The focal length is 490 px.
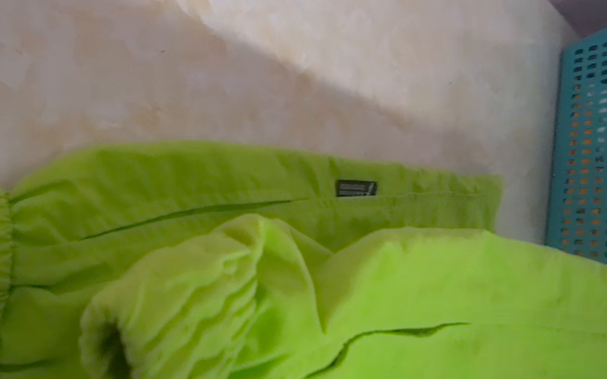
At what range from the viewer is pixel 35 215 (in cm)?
18.3

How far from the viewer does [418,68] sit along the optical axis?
44.5 cm

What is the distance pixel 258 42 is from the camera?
0.301m

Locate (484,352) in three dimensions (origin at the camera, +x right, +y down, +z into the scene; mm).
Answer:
(84, 75, 289)

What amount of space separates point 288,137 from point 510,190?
33.6 centimetres

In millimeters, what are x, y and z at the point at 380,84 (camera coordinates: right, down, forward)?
(53, -77, 404)

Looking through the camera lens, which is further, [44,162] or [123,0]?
[123,0]

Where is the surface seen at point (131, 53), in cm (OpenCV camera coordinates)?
(-8.7, -6.4, 23.2)

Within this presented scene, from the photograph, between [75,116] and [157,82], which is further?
[157,82]

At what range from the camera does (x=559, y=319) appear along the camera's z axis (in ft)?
1.048

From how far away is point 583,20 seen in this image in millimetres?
766

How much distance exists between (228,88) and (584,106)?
0.499m

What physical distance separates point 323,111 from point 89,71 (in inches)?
6.96

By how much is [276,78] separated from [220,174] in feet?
0.305

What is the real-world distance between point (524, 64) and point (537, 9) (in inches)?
2.93

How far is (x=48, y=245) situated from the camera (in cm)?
18.5

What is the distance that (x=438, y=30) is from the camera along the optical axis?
47.1 cm

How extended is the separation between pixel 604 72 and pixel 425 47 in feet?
0.949

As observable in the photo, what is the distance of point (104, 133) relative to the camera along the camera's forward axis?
22.2cm

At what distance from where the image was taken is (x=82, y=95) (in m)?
0.212
